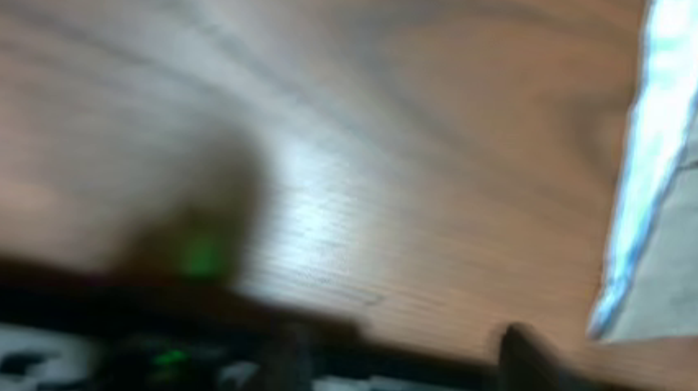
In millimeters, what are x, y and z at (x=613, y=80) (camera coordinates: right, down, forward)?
(121, -52, 228)

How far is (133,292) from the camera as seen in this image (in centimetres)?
27.8

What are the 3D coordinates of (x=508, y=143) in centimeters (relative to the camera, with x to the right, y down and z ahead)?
(7.5, -2.5, 24.3)

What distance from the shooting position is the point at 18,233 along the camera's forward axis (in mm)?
256

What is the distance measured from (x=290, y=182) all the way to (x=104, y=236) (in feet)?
0.295

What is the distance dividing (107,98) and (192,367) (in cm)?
13.4

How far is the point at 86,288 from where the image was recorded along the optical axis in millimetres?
275

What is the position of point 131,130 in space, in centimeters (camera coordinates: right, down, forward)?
(-9.0, -2.8, 23.2)

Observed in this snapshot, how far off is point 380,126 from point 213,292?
0.122 m

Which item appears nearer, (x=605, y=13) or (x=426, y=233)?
(x=605, y=13)

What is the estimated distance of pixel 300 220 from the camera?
0.260m

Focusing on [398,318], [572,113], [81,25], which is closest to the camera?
[81,25]

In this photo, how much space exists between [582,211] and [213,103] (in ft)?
0.615

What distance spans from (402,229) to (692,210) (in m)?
0.158

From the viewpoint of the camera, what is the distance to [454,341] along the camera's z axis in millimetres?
309

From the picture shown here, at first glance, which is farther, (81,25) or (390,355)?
(390,355)

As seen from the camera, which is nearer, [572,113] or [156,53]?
[156,53]

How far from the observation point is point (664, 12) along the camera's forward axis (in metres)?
0.212

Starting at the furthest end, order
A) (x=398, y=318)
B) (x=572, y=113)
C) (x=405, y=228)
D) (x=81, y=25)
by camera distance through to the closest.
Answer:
(x=398, y=318) > (x=405, y=228) > (x=572, y=113) > (x=81, y=25)

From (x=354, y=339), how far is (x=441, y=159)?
0.120 meters

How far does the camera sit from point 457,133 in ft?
0.786

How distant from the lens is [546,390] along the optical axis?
0.227 feet

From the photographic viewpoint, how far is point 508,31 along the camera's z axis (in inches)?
8.46
